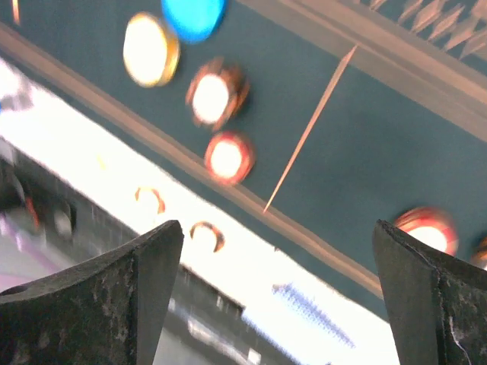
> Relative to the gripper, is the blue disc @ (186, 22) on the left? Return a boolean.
True
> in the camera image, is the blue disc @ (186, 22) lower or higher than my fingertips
Higher
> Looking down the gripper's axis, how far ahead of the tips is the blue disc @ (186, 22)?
About 167 millimetres
